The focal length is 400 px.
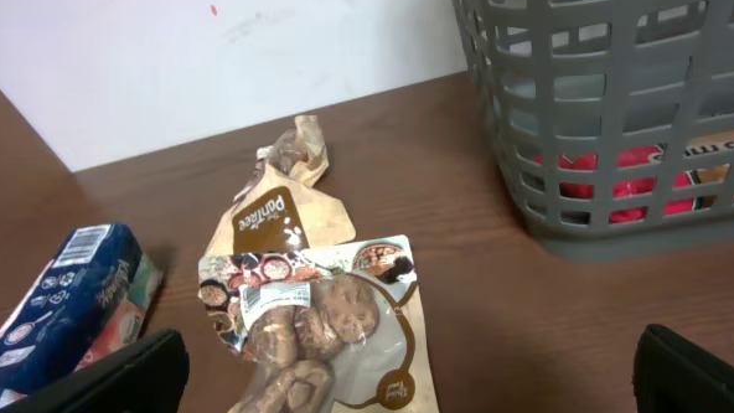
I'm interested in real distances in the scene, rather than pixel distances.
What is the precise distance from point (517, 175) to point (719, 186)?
111 mm

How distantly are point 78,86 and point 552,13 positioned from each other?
69.1 cm

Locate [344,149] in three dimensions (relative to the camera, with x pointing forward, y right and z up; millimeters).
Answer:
(508, -28, 71)

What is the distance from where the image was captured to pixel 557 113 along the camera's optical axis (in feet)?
0.644

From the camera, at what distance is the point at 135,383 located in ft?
0.253

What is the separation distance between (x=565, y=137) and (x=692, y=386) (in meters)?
0.164

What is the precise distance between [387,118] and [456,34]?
0.161m

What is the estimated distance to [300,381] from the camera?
24.3 centimetres

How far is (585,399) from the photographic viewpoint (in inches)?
8.49

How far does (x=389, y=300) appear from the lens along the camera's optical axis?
0.958 feet

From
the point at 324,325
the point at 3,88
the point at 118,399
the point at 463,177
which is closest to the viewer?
the point at 118,399

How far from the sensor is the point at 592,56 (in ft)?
0.552

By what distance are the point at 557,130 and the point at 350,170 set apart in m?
0.280

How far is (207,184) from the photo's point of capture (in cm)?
53.3

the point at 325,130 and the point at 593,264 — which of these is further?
the point at 325,130

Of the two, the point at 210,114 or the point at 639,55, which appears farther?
the point at 210,114

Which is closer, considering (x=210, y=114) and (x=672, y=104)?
(x=672, y=104)

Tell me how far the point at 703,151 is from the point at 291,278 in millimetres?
263

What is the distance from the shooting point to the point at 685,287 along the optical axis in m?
0.249

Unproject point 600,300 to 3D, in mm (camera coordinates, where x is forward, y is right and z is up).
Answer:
(258, 154, -62)

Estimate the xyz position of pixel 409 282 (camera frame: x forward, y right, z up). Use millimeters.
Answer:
(304, 32, -57)

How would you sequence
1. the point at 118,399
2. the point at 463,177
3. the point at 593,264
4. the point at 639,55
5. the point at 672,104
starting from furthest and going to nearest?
the point at 463,177
the point at 593,264
the point at 672,104
the point at 639,55
the point at 118,399

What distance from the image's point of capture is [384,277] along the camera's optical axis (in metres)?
0.304
